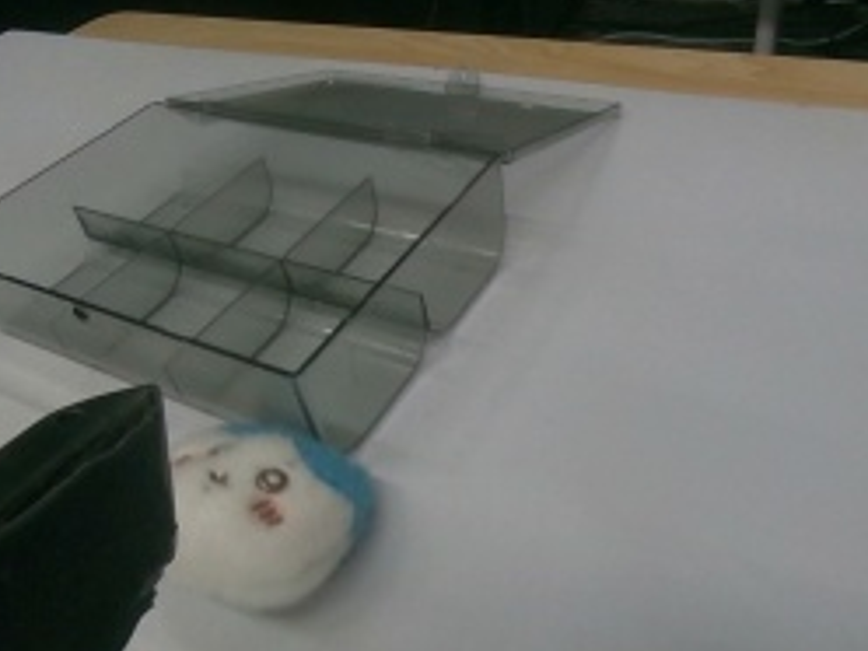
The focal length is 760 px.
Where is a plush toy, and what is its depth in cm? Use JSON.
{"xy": [274, 495], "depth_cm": 19.2}
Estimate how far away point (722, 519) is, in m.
0.208
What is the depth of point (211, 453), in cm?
20.4
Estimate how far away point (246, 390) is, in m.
0.223
